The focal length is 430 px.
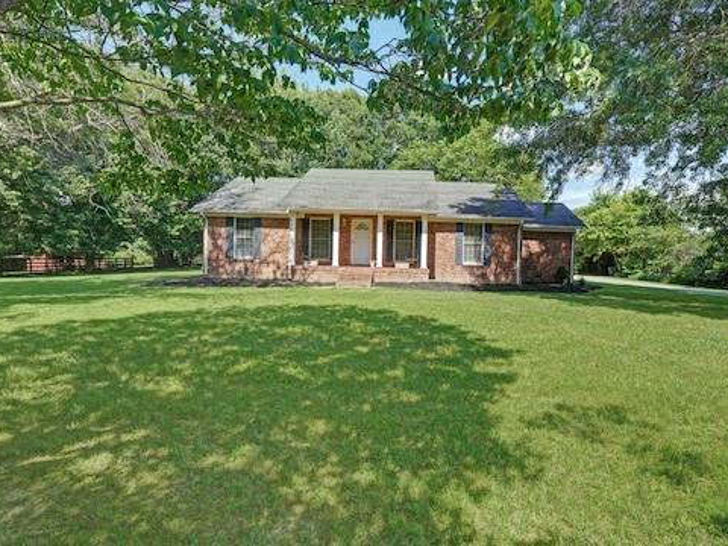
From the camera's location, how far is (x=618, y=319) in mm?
9080

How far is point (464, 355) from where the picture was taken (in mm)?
6090

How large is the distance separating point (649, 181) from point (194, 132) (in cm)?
1392

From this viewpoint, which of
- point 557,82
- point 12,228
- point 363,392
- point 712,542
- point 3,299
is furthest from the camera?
point 12,228

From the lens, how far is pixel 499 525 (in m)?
2.46

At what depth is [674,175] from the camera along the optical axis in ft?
42.1

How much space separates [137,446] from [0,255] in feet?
114

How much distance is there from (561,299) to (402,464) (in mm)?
11250

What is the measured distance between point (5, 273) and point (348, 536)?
1277 inches

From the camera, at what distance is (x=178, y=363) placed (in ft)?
19.1

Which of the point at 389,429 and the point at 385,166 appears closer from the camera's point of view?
the point at 389,429

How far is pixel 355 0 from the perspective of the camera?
3.55m

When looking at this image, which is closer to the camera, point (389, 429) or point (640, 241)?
point (389, 429)

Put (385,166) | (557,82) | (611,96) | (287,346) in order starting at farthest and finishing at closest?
(385,166)
(611,96)
(287,346)
(557,82)

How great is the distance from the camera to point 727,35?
826 cm

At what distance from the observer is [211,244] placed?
18474 mm

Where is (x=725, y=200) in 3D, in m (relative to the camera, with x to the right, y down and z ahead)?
(12.15, -2.42, 13.24)

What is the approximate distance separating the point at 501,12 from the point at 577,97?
726 centimetres

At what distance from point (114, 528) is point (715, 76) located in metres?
12.5

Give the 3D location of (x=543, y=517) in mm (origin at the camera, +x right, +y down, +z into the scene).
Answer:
(1096, 1487, 2501)

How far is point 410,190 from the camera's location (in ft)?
60.0

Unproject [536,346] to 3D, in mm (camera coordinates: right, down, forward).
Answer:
(2741, 1166, 6542)

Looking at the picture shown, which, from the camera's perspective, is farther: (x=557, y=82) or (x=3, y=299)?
(x=3, y=299)
